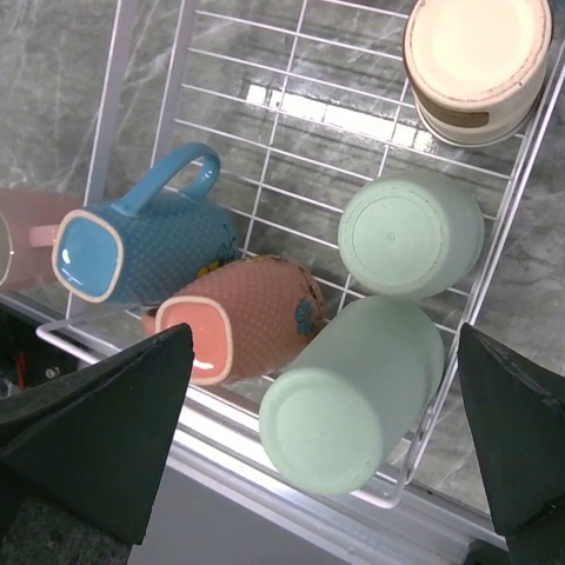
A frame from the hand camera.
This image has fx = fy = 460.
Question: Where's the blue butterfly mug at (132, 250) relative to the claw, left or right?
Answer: Left, I think.

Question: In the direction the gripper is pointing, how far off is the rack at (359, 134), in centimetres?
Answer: Something like 23.5 cm.

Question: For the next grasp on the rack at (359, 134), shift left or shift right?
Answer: Looks like right.

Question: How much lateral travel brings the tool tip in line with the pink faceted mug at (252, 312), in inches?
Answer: Around 1.7 in left.

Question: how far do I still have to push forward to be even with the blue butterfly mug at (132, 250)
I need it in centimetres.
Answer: The blue butterfly mug at (132, 250): 10.0 cm.

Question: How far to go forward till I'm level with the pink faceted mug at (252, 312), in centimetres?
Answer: Something like 7.0 cm.

